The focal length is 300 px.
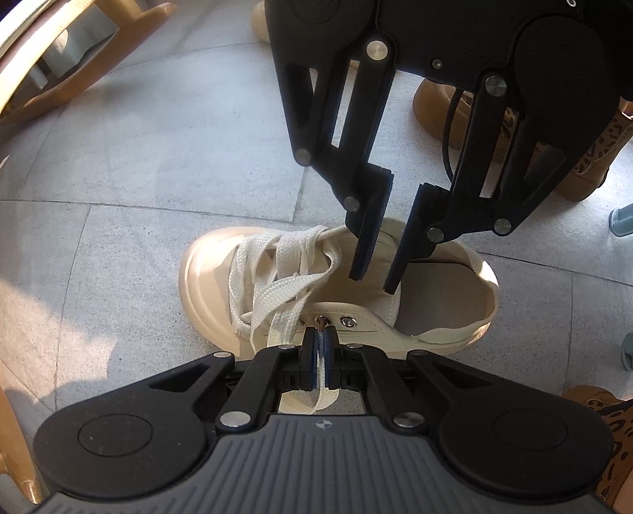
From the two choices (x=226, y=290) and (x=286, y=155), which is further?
(x=286, y=155)

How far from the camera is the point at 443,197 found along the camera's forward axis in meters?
0.103

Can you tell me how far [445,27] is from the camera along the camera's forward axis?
6.5 centimetres

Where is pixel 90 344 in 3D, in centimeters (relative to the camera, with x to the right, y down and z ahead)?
(-27.3, 9.5, 25.7)

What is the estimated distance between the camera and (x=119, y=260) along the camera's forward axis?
0.280m

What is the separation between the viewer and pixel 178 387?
7.6cm

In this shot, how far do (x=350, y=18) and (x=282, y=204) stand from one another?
0.706 feet

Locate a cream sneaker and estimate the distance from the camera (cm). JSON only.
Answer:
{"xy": [435, 300], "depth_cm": 20.1}

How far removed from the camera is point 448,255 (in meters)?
0.187

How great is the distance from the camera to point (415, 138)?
11.58 inches

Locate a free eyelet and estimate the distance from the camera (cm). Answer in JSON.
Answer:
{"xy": [348, 321], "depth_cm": 16.2}

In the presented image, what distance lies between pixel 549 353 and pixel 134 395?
332 millimetres

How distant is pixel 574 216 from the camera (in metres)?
0.260

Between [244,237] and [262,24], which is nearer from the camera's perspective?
[244,237]

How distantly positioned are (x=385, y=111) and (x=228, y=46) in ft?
0.958

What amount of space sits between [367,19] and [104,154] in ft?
1.408

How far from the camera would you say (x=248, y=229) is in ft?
0.740

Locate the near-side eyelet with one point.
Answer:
(323, 321)

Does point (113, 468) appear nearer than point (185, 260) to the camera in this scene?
Yes

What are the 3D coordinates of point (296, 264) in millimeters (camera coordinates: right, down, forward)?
(-16, 1, 176)
